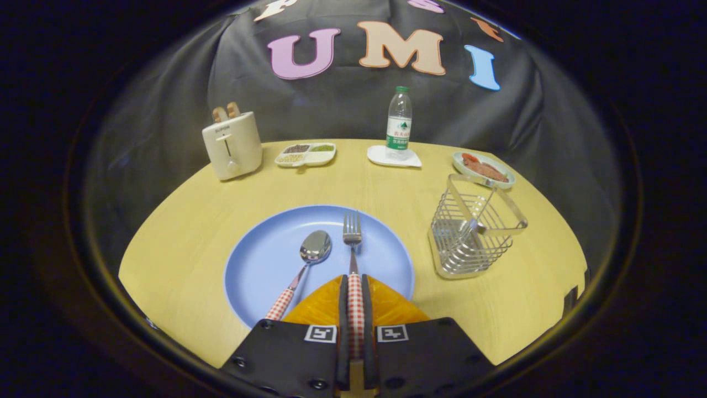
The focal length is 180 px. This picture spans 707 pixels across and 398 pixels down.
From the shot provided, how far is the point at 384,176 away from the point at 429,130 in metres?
0.468

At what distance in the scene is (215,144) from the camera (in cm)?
30.1

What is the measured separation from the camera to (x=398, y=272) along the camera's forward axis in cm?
18.5

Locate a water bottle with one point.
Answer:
(399, 124)

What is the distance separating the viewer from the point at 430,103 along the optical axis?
58.0 centimetres

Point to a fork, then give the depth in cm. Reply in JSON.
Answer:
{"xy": [352, 237], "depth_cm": 20.9}

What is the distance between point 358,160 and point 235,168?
32.5 centimetres

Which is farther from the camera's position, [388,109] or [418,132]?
[418,132]

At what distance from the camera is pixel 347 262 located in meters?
0.208

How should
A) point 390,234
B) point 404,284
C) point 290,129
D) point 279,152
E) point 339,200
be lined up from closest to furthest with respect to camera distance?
point 404,284 → point 390,234 → point 339,200 → point 279,152 → point 290,129

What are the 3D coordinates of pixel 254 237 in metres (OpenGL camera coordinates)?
(-0.136, -0.047, -0.207)

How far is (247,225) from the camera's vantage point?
0.260 meters

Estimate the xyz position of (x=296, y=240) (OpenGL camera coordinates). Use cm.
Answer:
(-8.2, -5.3, -23.2)

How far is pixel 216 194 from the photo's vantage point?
33.5 centimetres

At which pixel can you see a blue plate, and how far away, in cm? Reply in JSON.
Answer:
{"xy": [264, 259], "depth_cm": 19.9}

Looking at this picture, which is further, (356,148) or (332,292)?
(356,148)

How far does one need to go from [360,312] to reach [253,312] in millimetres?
131

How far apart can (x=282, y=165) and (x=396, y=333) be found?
45.7 cm

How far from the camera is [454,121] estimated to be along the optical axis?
61.7 cm

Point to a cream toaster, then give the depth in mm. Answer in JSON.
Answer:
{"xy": [232, 145], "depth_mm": 324}

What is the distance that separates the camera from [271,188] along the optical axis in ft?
1.164

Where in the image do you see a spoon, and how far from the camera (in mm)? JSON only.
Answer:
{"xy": [309, 257], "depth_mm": 204}

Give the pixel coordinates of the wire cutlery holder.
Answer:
(469, 232)
